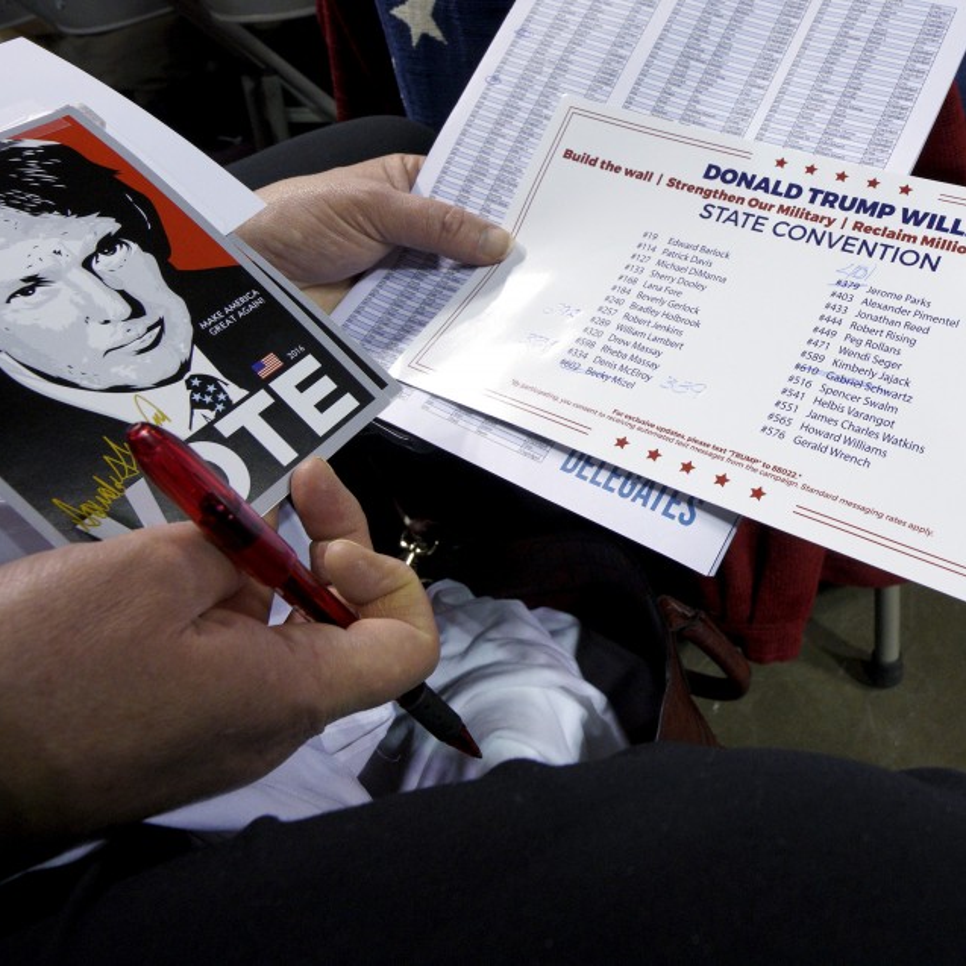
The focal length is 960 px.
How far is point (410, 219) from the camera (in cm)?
36.0
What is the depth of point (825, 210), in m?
0.332
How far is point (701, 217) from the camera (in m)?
0.344
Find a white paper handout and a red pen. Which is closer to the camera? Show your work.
White paper handout: pixel (836, 355), depth ≈ 30.7 cm
Red pen: pixel (267, 557), depth ≈ 24.4 cm
Depths: 24.4 < 30.7
Answer: red pen
